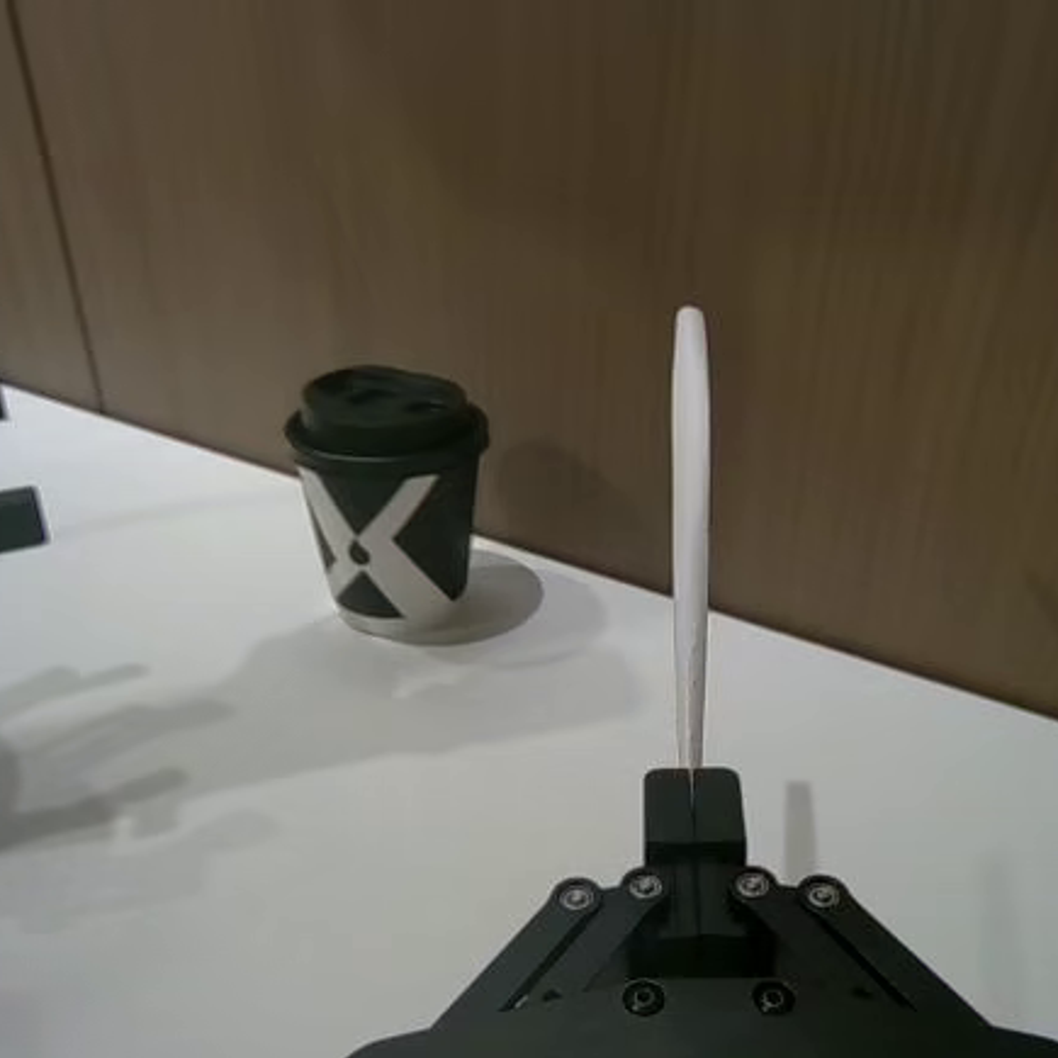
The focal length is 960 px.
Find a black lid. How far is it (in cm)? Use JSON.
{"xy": [363, 412], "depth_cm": 41.1}
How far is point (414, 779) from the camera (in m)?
0.366
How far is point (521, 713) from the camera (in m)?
0.407
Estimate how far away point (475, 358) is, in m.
0.498
